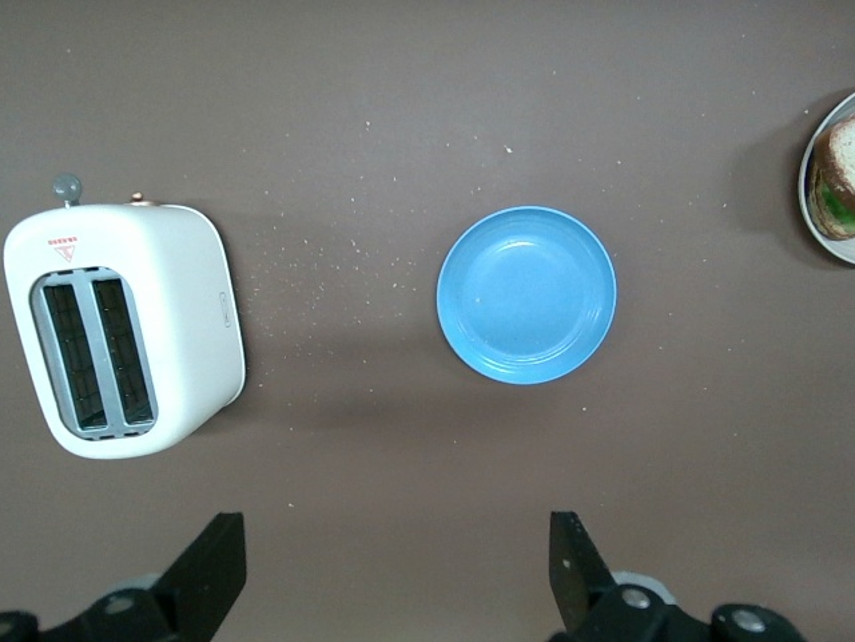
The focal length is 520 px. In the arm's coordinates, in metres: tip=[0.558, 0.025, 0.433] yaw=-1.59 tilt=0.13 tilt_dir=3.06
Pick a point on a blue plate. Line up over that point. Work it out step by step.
Blue plate: pixel (527, 290)
Where the gripper would land: (426, 298)
Gap right in the image ≈ 0.115 m
Gap up in the image ≈ 0.008 m
Image right, in the arm's axes = (cos(yaw), sin(yaw)) = (cos(-1.59), sin(-1.59)) = (-0.019, -1.000)
Image up, in the arm's axes = (-sin(yaw), cos(yaw)) = (1.000, -0.019)
Move = gap right × image right + gap up × image up = 0.115 × (-0.019, -1.000) + 0.008 × (1.000, -0.019) = (0.006, -0.115) m
Target = tip + move = (0.558, 0.025) + (0.006, -0.115) = (0.564, -0.090) m
Length of the move = √(0.006² + (-0.115)²) = 0.115 m
Already lined up (within 0.02 m)? 0.115 ≥ 0.02, so no
